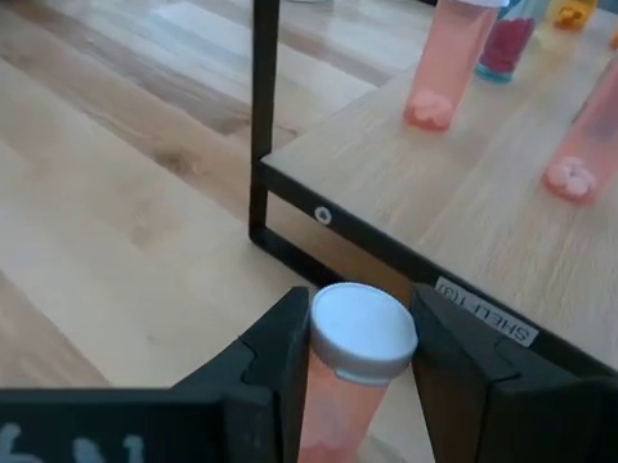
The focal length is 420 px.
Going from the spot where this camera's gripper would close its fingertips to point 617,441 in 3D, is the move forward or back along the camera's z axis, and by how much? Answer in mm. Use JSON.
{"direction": "back", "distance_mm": 70}

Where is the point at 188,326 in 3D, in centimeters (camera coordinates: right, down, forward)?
(-4.8, 3.8, 16.8)

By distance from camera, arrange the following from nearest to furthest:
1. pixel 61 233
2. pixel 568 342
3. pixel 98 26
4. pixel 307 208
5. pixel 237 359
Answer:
pixel 237 359, pixel 568 342, pixel 307 208, pixel 61 233, pixel 98 26

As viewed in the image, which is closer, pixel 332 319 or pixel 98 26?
pixel 332 319

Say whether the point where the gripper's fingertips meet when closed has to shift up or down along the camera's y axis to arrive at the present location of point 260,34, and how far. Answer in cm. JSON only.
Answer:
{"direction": "up", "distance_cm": 8.2}

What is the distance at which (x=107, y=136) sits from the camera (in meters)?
0.251

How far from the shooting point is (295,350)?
0.077 meters

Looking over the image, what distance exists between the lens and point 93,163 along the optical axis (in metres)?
0.231

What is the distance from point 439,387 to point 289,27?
0.416 m

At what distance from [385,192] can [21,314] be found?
0.501 ft

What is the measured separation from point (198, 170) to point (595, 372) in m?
0.205

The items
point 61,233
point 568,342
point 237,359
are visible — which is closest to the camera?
point 237,359

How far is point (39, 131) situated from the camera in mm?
246

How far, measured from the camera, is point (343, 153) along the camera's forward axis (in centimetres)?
19.2

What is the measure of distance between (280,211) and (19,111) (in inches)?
7.08

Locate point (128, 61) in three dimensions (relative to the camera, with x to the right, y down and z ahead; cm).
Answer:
(-14.1, -13.3, 32.6)

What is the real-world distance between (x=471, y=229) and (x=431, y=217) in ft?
0.055

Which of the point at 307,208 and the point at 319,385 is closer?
the point at 319,385

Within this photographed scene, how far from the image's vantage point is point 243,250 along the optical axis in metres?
0.201

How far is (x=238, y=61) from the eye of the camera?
13.93 inches

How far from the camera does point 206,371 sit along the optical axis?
64 mm

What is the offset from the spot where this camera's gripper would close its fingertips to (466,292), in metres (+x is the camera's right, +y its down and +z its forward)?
(0.043, 0.002, 0.034)

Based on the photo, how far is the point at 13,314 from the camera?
6.34 inches

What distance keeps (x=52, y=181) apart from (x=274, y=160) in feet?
0.413

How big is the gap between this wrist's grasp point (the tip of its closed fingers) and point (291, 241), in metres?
0.103

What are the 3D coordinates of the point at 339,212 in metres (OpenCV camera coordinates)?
(0.012, -0.007, 0.161)

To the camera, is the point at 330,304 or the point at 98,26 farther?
the point at 98,26
